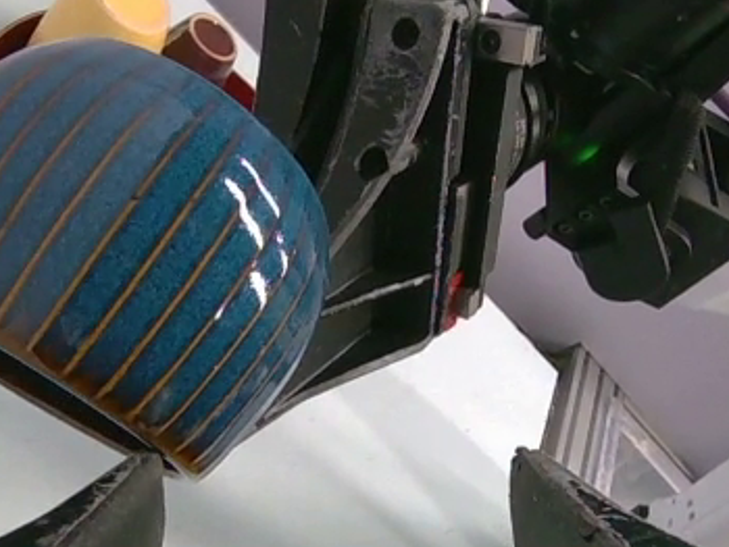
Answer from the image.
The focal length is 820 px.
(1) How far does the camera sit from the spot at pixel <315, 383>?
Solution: The range from the camera to the spot at pixel <315, 383> is 23.2 cm.
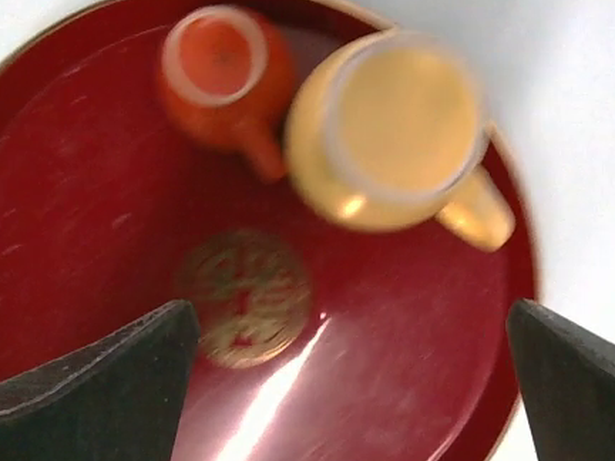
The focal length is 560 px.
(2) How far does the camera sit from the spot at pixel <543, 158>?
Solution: The range from the camera to the spot at pixel <543, 158> is 29.3 cm.
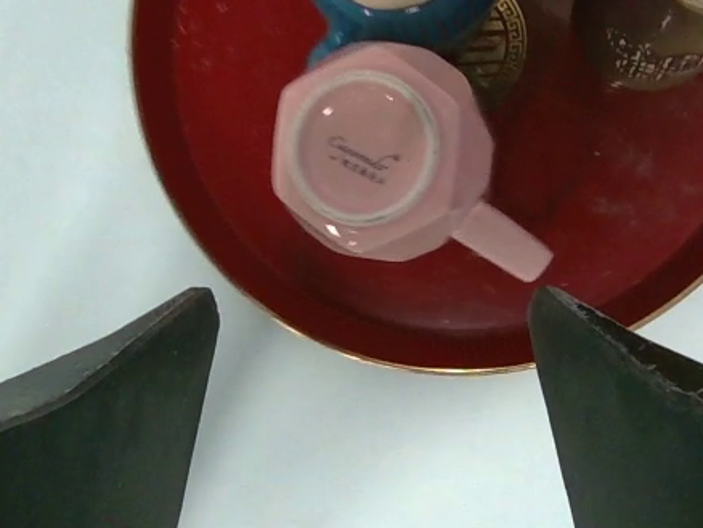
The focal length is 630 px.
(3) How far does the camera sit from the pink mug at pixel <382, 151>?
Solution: The range from the camera to the pink mug at pixel <382, 151> is 18.7 cm.
